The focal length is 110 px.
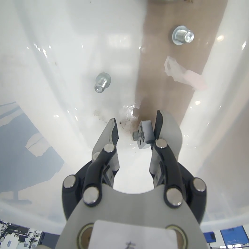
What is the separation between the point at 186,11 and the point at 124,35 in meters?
0.048

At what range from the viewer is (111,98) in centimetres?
12.0

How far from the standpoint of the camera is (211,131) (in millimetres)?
153

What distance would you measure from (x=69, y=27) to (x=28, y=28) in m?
0.032

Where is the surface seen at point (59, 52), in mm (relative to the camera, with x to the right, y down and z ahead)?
(-54, -60, 91)

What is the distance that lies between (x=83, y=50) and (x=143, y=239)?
12.4cm

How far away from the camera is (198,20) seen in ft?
0.240

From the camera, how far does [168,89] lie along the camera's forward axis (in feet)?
0.369

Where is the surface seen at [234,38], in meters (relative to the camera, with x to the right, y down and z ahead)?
(0.093, -0.072, 0.079)

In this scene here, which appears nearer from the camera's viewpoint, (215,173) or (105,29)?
(105,29)

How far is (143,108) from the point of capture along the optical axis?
0.129 metres

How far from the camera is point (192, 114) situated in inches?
5.25

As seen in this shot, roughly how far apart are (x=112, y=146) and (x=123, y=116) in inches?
2.11

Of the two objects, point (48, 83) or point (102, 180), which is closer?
point (102, 180)

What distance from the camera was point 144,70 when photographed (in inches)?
3.93

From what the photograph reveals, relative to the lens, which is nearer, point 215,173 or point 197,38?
point 197,38

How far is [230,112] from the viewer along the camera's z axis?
5.10 inches
